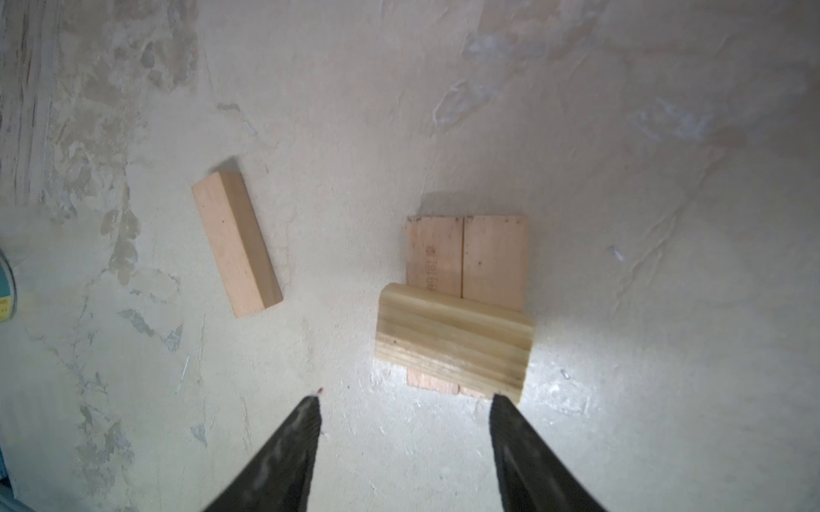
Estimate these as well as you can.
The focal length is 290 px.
| jaw alignment to the pale wood block at (220, 193) | Left by 0.099 meters / up by 0.044 meters. |
| the pale wood block at (220, 193) approach depth from the fingertips | 0.093 meters. |
